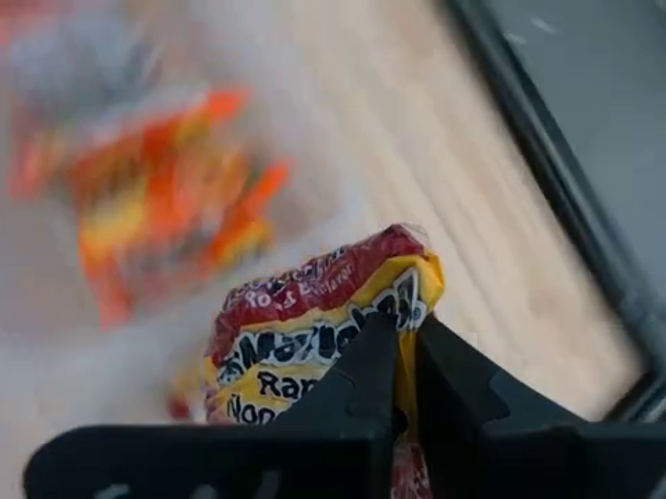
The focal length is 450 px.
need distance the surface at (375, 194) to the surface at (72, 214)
The distance is about 24.5 cm.
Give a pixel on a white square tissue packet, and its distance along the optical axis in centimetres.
I can't answer that: there isn't a white square tissue packet in the photo.
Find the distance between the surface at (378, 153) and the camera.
Depth: 43.0 cm.
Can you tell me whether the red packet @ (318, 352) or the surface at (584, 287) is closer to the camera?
The red packet @ (318, 352) is in front.
